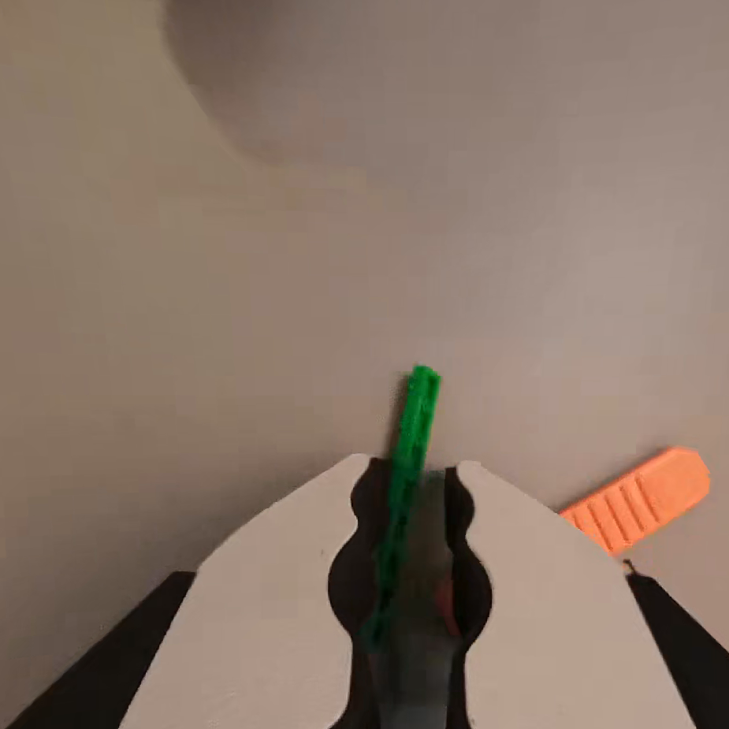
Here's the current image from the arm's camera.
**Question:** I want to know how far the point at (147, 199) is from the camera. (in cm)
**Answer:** 15.3 cm

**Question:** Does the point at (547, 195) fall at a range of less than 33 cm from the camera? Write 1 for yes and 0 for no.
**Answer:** 1

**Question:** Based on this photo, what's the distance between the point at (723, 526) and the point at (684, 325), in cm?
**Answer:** 5.1 cm

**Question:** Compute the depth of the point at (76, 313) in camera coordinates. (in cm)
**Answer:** 14.6 cm

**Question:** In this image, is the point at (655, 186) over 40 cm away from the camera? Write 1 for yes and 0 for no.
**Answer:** 0

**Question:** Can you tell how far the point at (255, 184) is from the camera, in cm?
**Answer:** 15.6 cm

